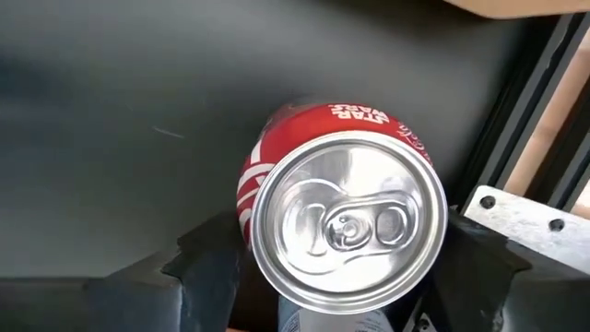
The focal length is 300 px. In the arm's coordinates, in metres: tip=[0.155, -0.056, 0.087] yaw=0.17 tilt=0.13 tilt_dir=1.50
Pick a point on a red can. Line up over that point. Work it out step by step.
Red can: at (346, 199)
Going straight down, the gripper lands at: (328, 217)
Gap right in the picture ≈ 0.001 m
Gap up in the picture ≈ 0.016 m
Picture right, in the arm's axes = (cos(yaw), sin(yaw)) = (cos(0.17), sin(0.17)) = (0.986, 0.169)
Picture up, in the arm's axes = (-sin(yaw), cos(yaw)) = (-0.169, 0.986)
Move = gap right × picture right + gap up × picture up = 0.001 × (0.986, 0.169) + 0.016 × (-0.169, 0.986) = (-0.002, 0.016) m
Goal = tip + move = (0.155, -0.056) + (-0.002, 0.016) = (0.153, -0.040) m
Length of the move = √((-0.002)² + 0.016²) = 0.016 m
Lined up to begin with (within 0.02 m)? 0.016 < 0.02, so yes
